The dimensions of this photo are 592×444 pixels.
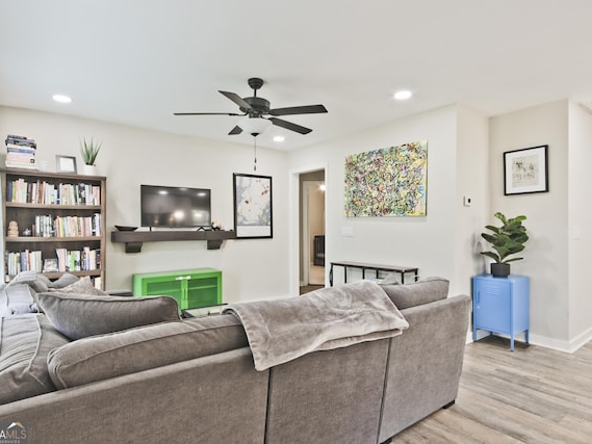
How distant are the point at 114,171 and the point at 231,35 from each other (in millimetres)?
2763

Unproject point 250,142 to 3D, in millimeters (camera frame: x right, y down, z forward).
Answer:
(-685, -1181, 5403)

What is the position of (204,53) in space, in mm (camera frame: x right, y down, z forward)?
(-659, -1213, 2601)

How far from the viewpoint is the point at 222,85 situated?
10.4 feet

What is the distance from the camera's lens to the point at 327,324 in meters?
1.60

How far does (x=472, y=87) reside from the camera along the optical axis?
3.25 meters

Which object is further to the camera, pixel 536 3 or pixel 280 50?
pixel 280 50

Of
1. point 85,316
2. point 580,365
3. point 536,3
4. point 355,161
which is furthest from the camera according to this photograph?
point 355,161

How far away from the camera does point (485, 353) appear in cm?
350

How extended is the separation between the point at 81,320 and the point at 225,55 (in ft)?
6.72

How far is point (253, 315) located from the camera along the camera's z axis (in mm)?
1467

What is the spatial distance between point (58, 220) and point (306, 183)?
4.17m

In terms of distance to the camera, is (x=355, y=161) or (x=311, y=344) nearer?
(x=311, y=344)

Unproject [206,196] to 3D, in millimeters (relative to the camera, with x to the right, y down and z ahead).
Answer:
(-1258, -365, 5076)

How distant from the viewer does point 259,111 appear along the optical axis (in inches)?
122

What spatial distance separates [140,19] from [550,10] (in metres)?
2.40

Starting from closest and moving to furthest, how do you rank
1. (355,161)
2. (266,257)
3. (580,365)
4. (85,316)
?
(85,316) → (580,365) → (355,161) → (266,257)

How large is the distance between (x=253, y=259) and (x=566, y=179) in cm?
399

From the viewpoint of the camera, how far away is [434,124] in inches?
152

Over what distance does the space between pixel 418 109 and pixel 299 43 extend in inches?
74.6

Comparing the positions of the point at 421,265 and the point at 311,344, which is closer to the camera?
the point at 311,344

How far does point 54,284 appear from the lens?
2650 millimetres

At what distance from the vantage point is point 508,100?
357cm
